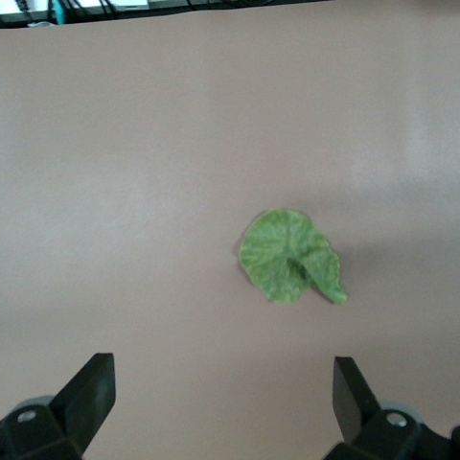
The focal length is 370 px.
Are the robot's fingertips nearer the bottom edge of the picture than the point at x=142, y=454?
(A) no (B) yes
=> (A) no
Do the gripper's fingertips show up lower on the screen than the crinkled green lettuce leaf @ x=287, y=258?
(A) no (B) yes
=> (B) yes
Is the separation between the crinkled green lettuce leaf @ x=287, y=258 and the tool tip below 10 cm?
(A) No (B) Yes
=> (A) No
